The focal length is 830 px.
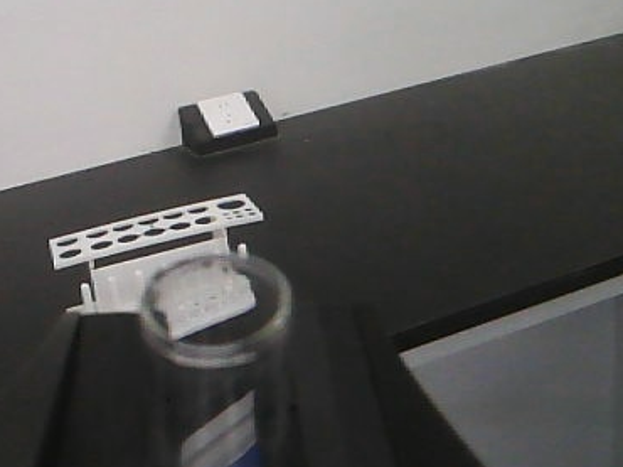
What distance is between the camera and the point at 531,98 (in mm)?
1439

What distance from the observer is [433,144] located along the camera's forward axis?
1284mm

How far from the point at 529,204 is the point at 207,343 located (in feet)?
3.23

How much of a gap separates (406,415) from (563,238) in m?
0.90

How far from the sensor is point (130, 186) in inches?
49.66

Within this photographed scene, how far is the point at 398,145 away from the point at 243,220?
1.606 feet

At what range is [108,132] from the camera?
4.460 ft

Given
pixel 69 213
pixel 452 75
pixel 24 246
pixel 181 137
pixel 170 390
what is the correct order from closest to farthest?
1. pixel 170 390
2. pixel 24 246
3. pixel 69 213
4. pixel 181 137
5. pixel 452 75

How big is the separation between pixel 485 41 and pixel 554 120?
376 mm

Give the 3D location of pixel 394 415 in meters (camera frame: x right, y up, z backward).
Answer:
(0.009, -0.019, -0.094)

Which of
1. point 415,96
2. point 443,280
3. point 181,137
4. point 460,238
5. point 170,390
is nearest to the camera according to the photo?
point 170,390

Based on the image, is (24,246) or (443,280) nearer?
(443,280)

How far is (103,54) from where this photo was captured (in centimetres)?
131.2

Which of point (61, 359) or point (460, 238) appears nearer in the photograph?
point (61, 359)

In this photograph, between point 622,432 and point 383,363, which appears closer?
point 383,363

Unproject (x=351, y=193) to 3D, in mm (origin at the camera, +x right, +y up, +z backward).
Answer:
(53, 55, -1136)

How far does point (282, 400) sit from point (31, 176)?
1.31 metres

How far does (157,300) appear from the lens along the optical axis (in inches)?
3.99

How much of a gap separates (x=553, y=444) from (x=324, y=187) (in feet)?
2.29

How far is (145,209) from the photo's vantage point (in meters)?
1.16

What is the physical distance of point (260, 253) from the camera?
98.7 cm

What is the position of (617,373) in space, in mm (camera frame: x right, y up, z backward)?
(526, -239, -1567)

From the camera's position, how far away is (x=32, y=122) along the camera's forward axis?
1296 millimetres
